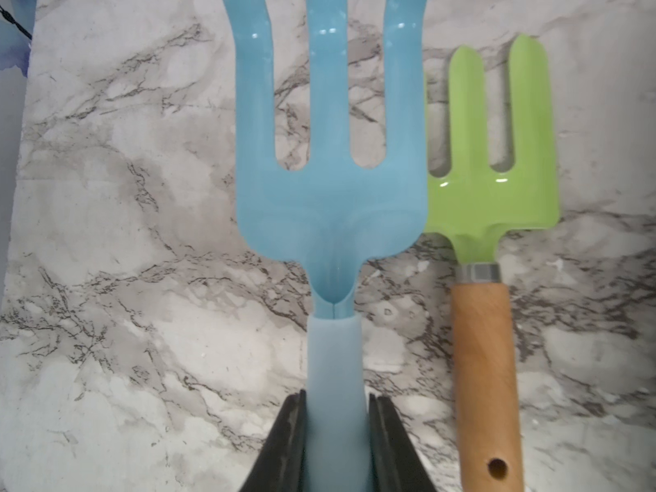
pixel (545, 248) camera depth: 12cm
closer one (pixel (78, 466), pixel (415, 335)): pixel (415, 335)
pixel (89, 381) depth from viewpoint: 19cm
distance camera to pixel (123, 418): 18cm
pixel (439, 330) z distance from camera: 13cm
